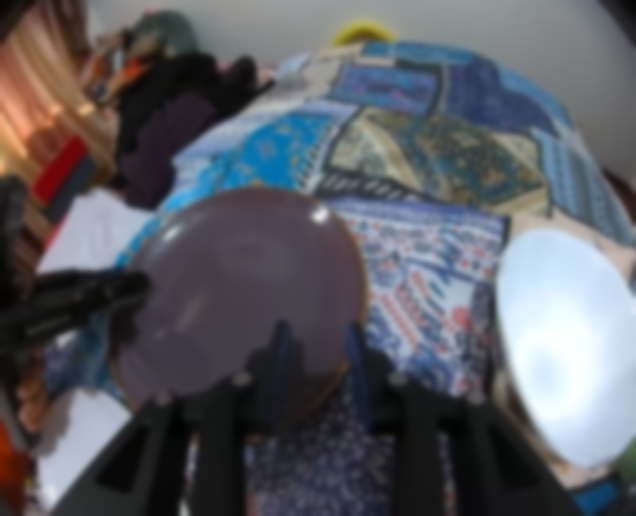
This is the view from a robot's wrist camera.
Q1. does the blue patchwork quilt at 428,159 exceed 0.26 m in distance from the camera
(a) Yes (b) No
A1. b

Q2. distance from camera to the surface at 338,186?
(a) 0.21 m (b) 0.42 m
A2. a

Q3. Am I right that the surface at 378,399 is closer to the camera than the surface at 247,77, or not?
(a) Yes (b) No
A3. a

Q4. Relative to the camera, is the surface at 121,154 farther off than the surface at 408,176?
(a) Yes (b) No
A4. a

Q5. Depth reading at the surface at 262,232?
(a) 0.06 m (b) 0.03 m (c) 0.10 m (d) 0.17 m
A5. d

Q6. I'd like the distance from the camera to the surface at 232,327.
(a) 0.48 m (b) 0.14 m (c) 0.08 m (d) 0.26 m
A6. b

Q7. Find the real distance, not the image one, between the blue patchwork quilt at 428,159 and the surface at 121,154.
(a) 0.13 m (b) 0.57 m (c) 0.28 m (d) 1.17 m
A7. b

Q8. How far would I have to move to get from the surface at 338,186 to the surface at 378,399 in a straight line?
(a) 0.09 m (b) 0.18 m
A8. b

